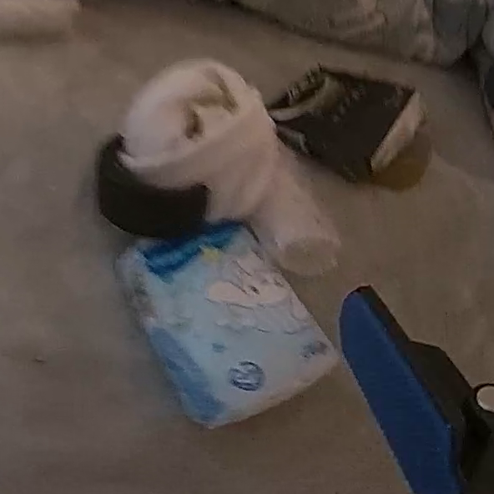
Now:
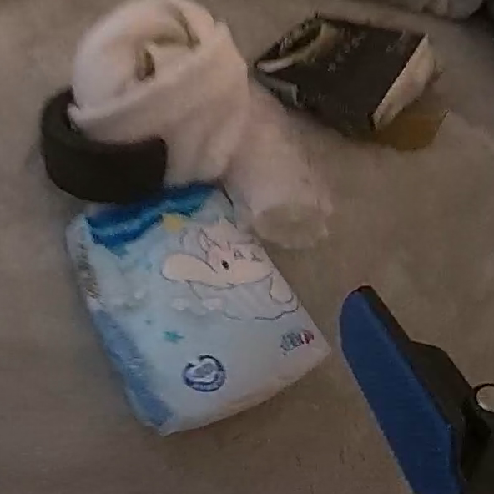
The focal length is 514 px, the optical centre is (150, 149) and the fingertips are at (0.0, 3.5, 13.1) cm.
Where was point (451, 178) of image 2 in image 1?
[436, 214]
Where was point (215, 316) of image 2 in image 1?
[250, 331]
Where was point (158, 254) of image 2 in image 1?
[201, 281]
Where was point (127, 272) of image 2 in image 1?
[175, 296]
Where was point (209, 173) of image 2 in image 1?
[239, 213]
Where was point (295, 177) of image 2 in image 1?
[309, 216]
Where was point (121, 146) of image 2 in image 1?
[172, 191]
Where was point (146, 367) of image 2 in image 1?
[200, 372]
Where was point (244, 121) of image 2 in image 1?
[271, 171]
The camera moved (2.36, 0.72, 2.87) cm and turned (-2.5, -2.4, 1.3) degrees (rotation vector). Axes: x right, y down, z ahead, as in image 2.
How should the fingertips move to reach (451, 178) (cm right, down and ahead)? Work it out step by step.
In image 1: (436, 214)
Lens distortion: large, but it mostly cancels out here
With the camera's turn undone = (436, 214) rotated by (2.5, 2.4, -1.3) degrees = (465, 186)
Disparity in x = 465 - 451 = 14 px
Pixels from centre = 465 - 150 = 315 px
Depth = (focal length * move right - pixels from centre * move ahead) / disparity = (514 * 2.36 - 315 * 2.87) / 14 = (1213.04 - 904.05) / 14 = 308.99 / 14 = 22.1 cm
Right of the camera ≈ 14.8 cm
Down from the camera ≈ 1.4 cm
Offset = (right, down, depth) - fingertips = (14.8, 1.4, 22.1) - (0.0, 3.5, 13.1) = (14.8, -2.1, 9.0) cm
Between the fingers? no
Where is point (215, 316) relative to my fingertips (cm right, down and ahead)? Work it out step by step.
In image 1: (250, 331)
Lens distortion: large, but it mostly cancels out here
With the camera's turn undone = (250, 331) rotated by (2.5, 2.4, -1.3) degrees = (275, 305)
Disparity in x = 275 - 215 = 60 px
Pixels from centre = 275 - 150 = 125 px
Depth = (focal length * move right - pixels from centre * move ahead) / disparity = (514 * 2.36 - 125 * 2.87) / 60 = (1213.04 - 358.75) / 60 = 854.29 / 60 = 14.2 cm
Right of the camera ≈ 1.9 cm
Down from the camera ≈ 4.8 cm
Offset = (right, down, depth) - fingertips = (1.9, 4.8, 14.2) - (0.0, 3.5, 13.1) = (1.9, 1.3, 1.1) cm
Between the fingers? maybe
